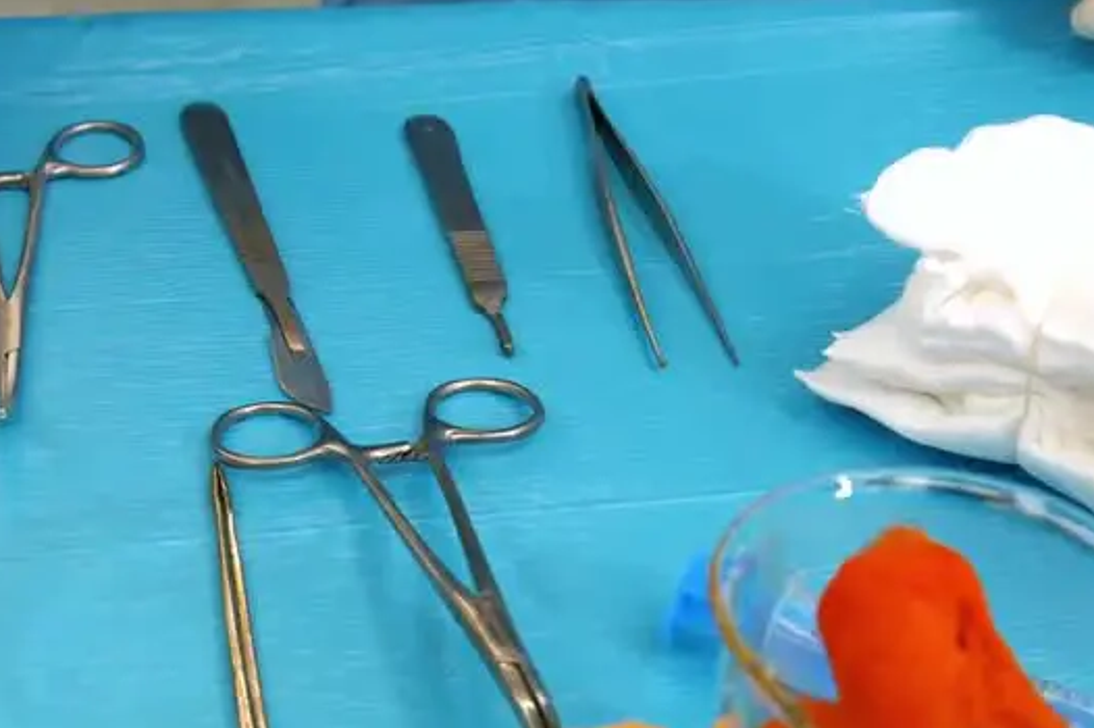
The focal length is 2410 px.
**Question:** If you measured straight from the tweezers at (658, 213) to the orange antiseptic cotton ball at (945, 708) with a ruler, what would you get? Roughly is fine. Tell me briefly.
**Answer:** Straight line: 0.31 m.

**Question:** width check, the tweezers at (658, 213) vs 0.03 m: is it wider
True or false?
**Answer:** False

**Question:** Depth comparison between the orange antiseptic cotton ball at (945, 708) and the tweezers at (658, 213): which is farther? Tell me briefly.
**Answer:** Probably the tweezers.

